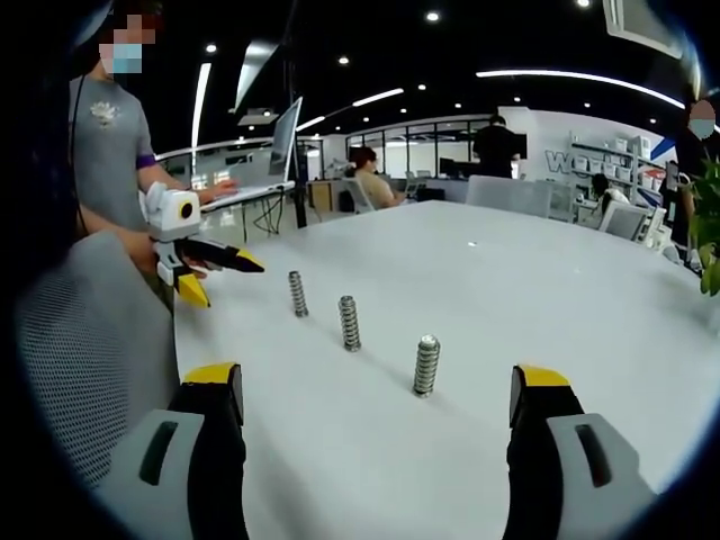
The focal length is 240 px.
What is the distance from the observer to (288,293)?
34.8cm

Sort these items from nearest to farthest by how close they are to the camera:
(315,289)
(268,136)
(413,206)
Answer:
(315,289) → (413,206) → (268,136)

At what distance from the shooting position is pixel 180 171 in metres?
4.219

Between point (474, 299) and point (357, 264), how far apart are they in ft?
0.722

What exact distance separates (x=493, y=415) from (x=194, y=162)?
672.8cm

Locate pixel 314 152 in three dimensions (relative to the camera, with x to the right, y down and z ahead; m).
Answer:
(-1.406, -2.882, 5.530)

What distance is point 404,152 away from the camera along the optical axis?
578.4cm

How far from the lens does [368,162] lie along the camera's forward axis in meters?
2.032

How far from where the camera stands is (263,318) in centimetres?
28.3

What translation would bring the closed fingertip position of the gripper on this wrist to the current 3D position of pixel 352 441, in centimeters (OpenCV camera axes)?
(-1.6, 6.3, 0.9)

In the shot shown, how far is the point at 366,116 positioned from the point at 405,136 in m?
1.214

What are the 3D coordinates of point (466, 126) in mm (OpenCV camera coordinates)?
(2468, -3520, 4976)

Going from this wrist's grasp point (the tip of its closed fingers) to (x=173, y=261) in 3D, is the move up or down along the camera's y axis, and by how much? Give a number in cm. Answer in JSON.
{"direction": "up", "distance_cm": 6.6}

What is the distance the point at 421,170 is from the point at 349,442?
635.2 cm

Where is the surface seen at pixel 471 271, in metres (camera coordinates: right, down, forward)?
(0.178, 0.012, 0.387)

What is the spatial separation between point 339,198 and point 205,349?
516.6 centimetres

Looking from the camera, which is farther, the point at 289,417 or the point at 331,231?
the point at 331,231

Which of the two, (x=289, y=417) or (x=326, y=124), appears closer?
(x=289, y=417)

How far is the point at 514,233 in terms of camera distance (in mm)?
614

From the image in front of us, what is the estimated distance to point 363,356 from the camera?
0.221 m

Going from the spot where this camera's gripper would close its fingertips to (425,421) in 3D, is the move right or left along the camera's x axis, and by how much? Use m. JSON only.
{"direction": "right", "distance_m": 0.038}

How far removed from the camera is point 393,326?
0.864 feet

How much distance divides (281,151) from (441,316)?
641 millimetres

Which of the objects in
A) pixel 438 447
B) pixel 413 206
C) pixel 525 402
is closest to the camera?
pixel 525 402

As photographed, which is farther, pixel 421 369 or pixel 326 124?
pixel 326 124

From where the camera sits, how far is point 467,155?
17.165ft

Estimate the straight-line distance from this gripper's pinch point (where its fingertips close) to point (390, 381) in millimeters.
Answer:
76
